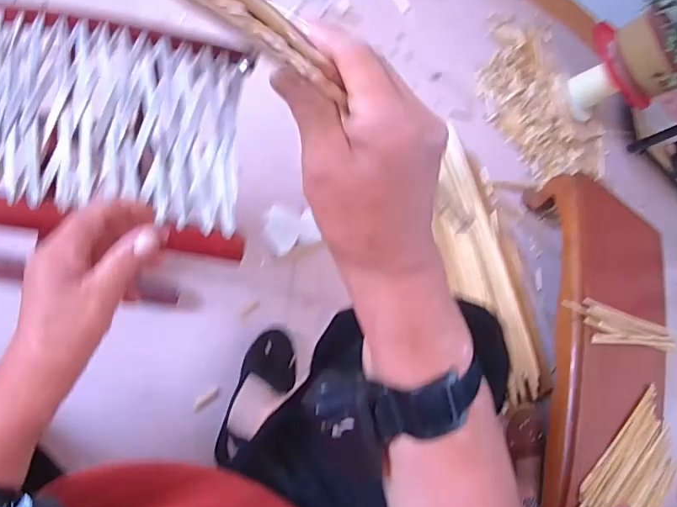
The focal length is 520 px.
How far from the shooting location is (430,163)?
238mm

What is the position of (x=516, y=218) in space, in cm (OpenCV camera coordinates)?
(43.4, -9.0, 120.3)

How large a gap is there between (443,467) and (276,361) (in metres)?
0.534

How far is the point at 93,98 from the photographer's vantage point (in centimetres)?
48.1

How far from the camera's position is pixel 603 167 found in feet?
5.108

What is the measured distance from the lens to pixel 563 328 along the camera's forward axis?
100.6 centimetres

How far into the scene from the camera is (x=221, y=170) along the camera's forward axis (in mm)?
524

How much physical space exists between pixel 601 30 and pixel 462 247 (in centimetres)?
95.1

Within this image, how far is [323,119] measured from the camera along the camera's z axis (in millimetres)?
240

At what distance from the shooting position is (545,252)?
1272mm

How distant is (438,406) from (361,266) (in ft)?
0.297

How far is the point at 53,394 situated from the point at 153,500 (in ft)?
0.392

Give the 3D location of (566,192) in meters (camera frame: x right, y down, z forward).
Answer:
(0.521, -0.147, 1.093)

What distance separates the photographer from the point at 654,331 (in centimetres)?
108.1

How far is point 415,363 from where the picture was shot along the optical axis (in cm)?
27.5

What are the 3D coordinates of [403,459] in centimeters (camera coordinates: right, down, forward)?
(4.4, 12.4, 29.9)
